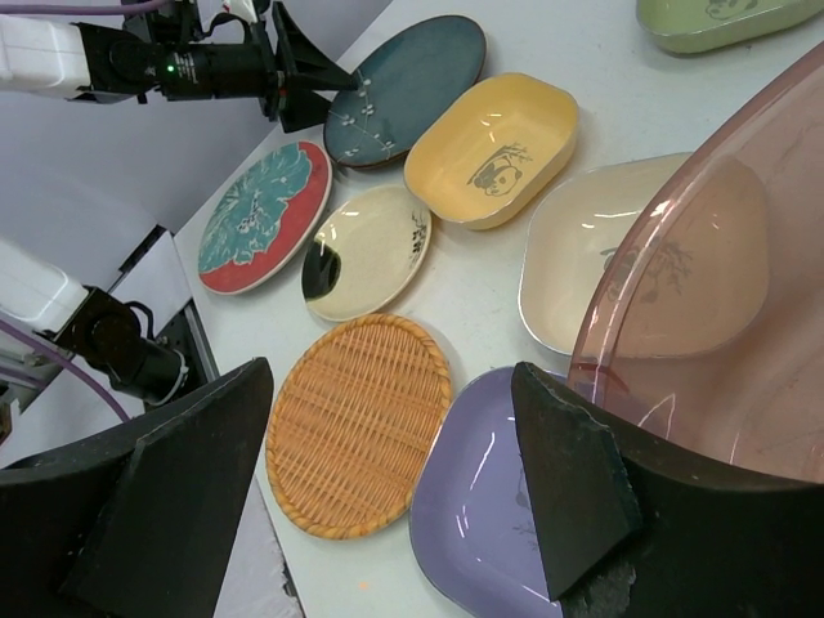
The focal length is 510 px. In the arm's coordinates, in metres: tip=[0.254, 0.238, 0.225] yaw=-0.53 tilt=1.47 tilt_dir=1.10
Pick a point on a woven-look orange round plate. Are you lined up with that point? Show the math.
Woven-look orange round plate: pixel (365, 399)
Where the gripper would land if it went straight down: (579, 506)
Error right in the picture ≈ -0.154 m
Error up in the picture ≈ 0.097 m
Picture right, in the arm's axes = (cos(yaw), sin(yaw)) = (cos(-0.53), sin(-0.53)) = (0.863, -0.506)
Picture up, in the arm's axes = (-sin(yaw), cos(yaw)) = (0.506, 0.863)
Move = error right × picture right + error up × picture up = -0.154 × (0.863, -0.506) + 0.097 × (0.506, 0.863) = (-0.084, 0.162) m
Goal = tip + move = (0.254, 0.238) + (-0.084, 0.162) = (0.170, 0.400) m
Distance to move = √((-0.084)² + 0.162²) = 0.182 m
Lined up (within 0.02 m)? 0.182 ≥ 0.02, so no
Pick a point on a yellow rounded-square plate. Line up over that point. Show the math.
Yellow rounded-square plate: pixel (502, 142)
Where the gripper would land if it went straight down: (579, 506)
Error right in the picture ≈ -0.010 m
Error up in the picture ≈ 0.318 m
Picture right, in the arm's axes = (cos(yaw), sin(yaw)) = (cos(-0.53), sin(-0.53)) = (0.863, -0.506)
Picture up, in the arm's axes = (-sin(yaw), cos(yaw)) = (0.506, 0.863)
Move = error right × picture right + error up × picture up = -0.010 × (0.863, -0.506) + 0.318 × (0.506, 0.863) = (0.152, 0.279) m
Goal = tip + move = (0.254, 0.238) + (0.152, 0.279) = (0.406, 0.517) m
Distance to move = √(0.152² + 0.279²) = 0.318 m
Lined up before moving (within 0.02 m)? 0.318 ≥ 0.02, so no
